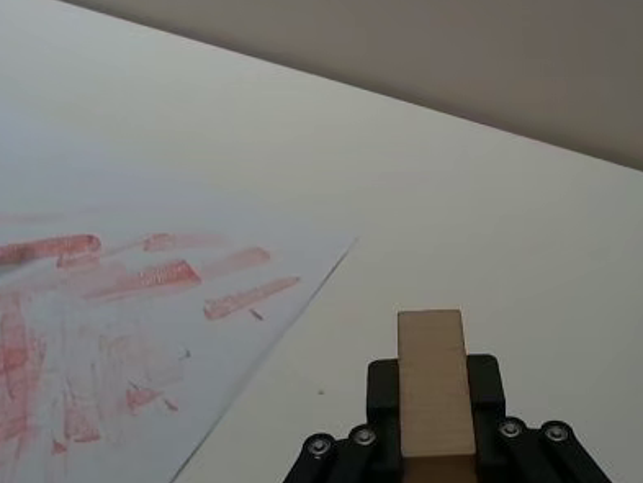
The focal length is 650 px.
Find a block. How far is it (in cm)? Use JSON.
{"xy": [437, 393], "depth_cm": 15.4}
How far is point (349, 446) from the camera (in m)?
0.142
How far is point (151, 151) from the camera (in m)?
0.348
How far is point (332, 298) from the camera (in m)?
0.281
